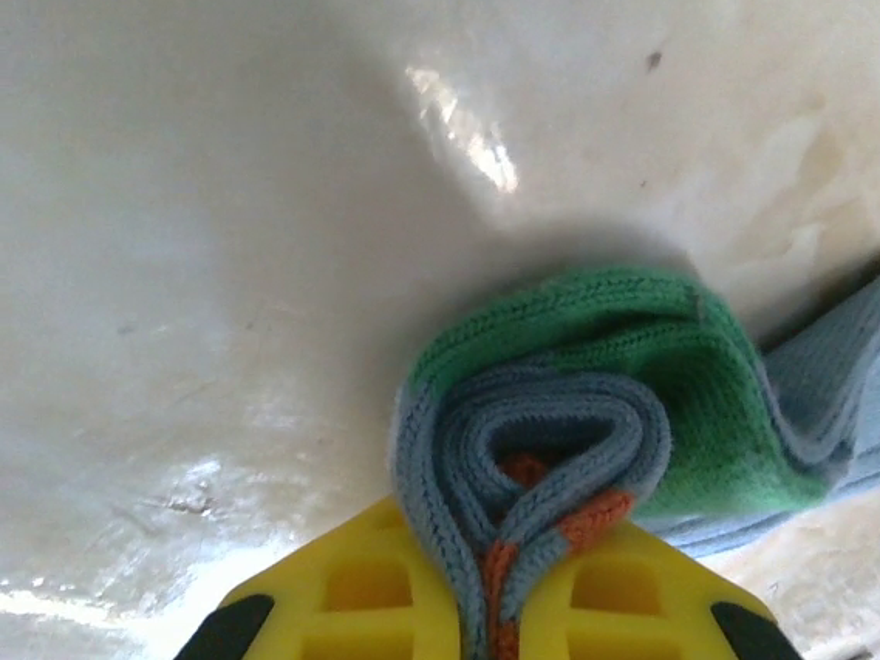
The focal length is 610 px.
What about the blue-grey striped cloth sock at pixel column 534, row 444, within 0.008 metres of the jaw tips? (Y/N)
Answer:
N.
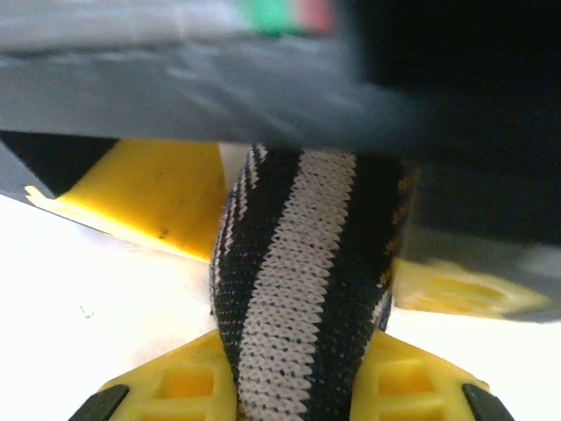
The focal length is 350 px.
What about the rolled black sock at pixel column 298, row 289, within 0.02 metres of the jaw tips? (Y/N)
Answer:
N.
